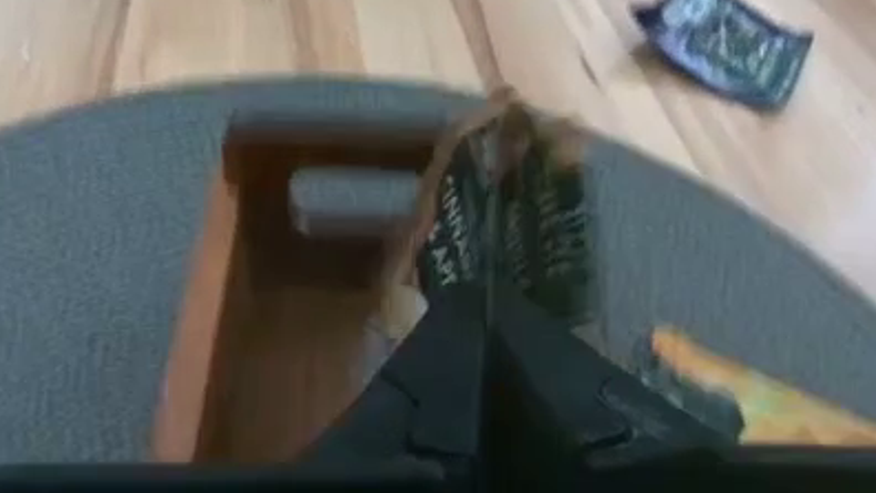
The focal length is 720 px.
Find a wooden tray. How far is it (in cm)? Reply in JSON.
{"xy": [270, 350], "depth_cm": 17.9}
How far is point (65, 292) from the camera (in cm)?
19.6
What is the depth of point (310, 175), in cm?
17.0
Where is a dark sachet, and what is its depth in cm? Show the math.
Location: (737, 51)
Edges: (658, 2), (796, 81)
Size in the image = √((796 − 658)² + (81 − 2)²) = 159 px
True size ≈ 6.6 cm
Distance from the camera = focal length × true size ÷ size in the image = 720 × 6.6 ÷ 159 = 29.9 cm
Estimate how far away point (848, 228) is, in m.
0.243
